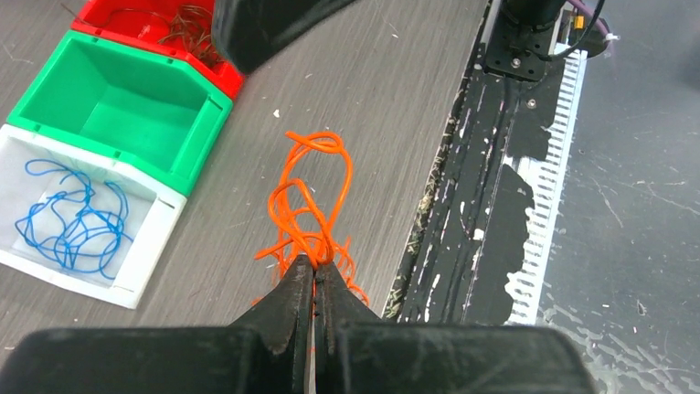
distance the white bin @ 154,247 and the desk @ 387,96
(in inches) 12 in
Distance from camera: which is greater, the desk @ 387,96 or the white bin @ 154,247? the desk
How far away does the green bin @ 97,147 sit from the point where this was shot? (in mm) 368 mm
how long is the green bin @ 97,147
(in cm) 18 cm
